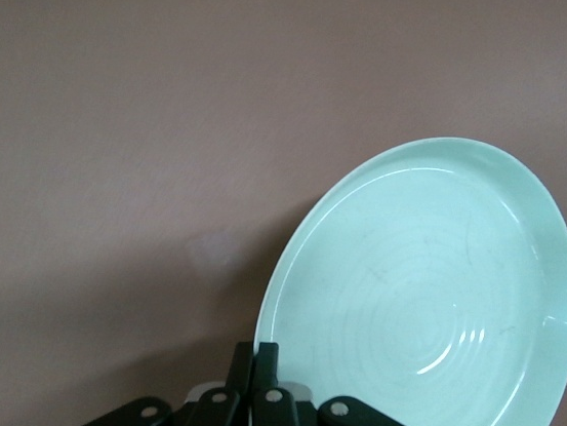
**Give me the depth of the spot at (238, 220). Use inches. Answer in a sentence.**
The camera is 8.5 inches from the spot at (238, 220).

**How far does the spot at (150, 215) lie from the point of view of this shot? Use inches. Tell me briefly.**
Roughly 8.0 inches.

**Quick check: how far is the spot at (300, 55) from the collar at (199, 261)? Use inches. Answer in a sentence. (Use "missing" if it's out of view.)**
missing

